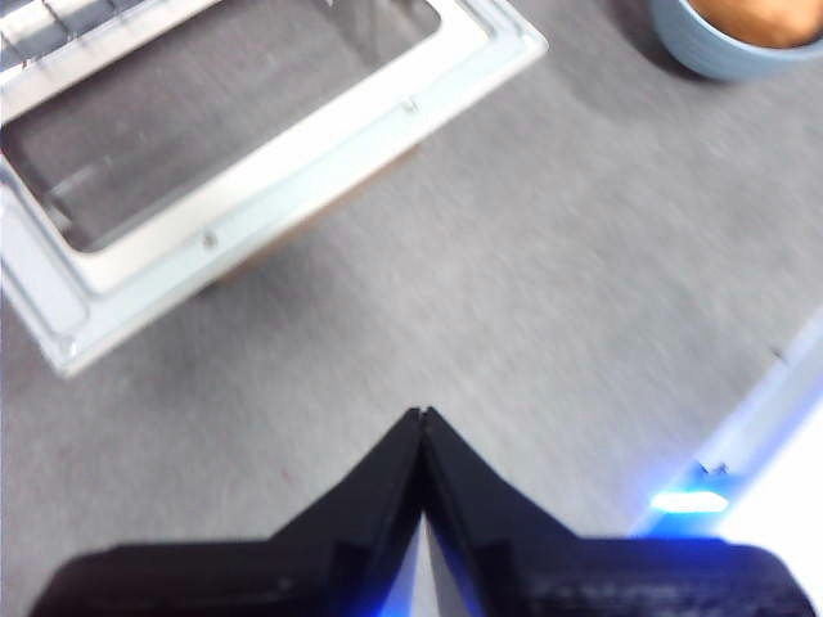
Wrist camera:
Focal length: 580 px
What's the along-axis gap between the gripper tips and the potato near x=759, y=22, in inches? Roughly is fine. Answer in a sentence.
The potato near x=759, y=22 lies ahead of the gripper tips, along the gripper axis, by 11 inches.
pointing at the potato near x=759, y=22: required horizontal and vertical move
(Unit: inches) Roughly is fine. Answer in a sentence.
In the plane at right angles to the fingers, the tool must move to align with the potato near x=759, y=22 by 8 inches right and 4 inches up.
Where does the blue bowl near x=710, y=52 sit, left or right, with respect to the gripper? Answer in a sentence.
The lateral correction needed for the blue bowl near x=710, y=52 is to the right.
From where this photo was taken, how far away is the blue bowl near x=710, y=52, in inches? Roughly is fine. Answer in a sentence.
Along the camera's viewing axis, the blue bowl near x=710, y=52 is 13 inches out.
